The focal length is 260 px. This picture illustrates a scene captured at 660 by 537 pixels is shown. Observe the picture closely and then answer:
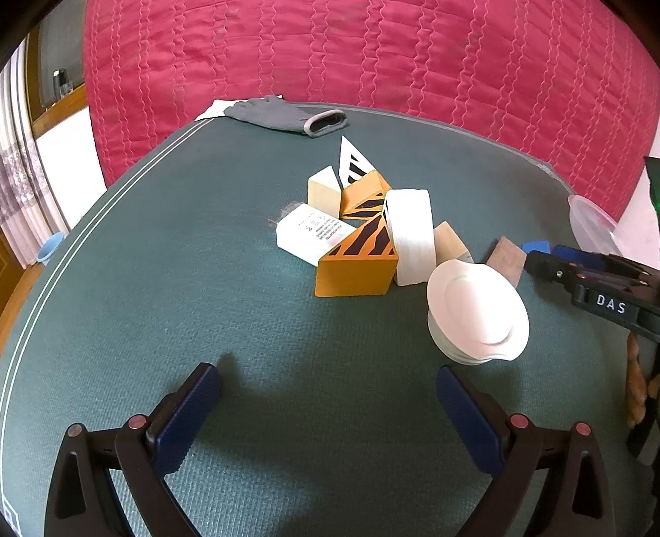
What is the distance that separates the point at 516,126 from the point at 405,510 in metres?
0.678

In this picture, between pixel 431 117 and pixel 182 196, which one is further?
pixel 431 117

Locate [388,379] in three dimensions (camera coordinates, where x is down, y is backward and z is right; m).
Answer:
(0.052, -0.115, 0.028)

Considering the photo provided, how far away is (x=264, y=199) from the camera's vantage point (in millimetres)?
206

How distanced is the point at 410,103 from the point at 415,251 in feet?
1.465

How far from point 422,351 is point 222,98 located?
1.901 ft

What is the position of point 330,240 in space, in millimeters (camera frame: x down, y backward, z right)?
(-15, -147, 0)

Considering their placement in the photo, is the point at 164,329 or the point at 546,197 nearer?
the point at 164,329

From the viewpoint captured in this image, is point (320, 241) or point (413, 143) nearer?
point (320, 241)

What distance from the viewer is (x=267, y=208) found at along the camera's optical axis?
19.8 centimetres

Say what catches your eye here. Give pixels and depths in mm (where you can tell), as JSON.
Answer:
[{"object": "grey glove", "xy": [285, 113], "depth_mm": 328}, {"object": "white box", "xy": [309, 233], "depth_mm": 149}, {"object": "red quilt", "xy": [371, 51]}, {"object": "clear plastic tub", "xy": [591, 223]}]

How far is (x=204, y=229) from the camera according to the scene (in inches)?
7.02

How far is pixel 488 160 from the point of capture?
1.122 ft

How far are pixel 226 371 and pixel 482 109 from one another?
62.3 centimetres

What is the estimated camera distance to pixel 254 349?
4.76 inches

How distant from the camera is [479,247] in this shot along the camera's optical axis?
18.9 centimetres

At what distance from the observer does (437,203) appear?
0.225m

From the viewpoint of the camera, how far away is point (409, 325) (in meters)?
0.137
